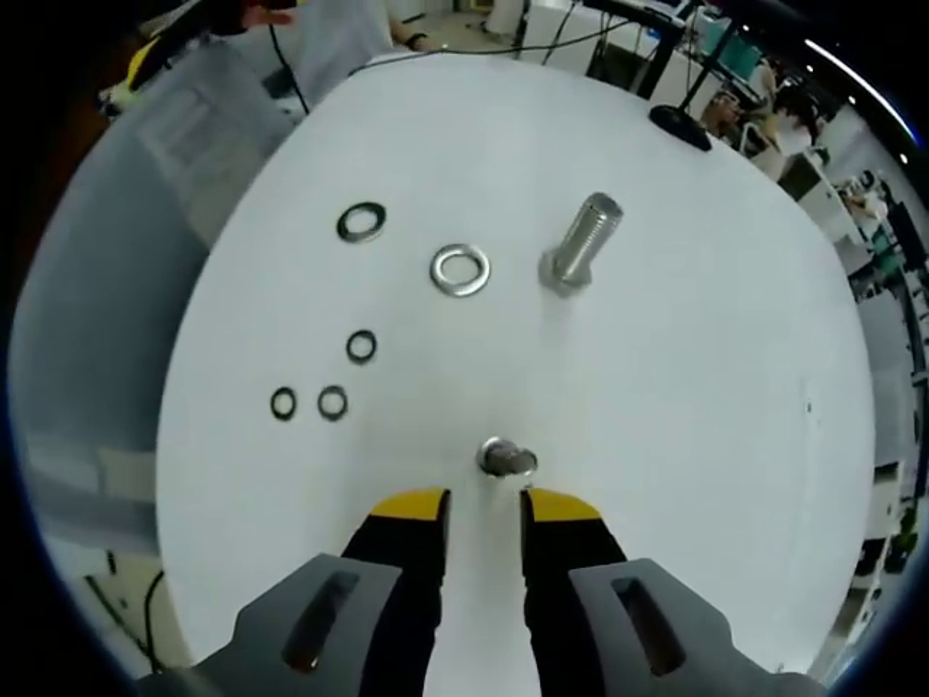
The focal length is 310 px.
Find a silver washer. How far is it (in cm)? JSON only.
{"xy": [453, 289], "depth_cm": 16.9}
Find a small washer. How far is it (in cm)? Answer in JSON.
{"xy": [369, 206], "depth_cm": 18.3}
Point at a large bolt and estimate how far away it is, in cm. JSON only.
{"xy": [566, 275], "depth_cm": 16.2}
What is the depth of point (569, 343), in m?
0.17
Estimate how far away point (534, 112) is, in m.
0.24
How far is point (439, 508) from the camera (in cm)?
8.9
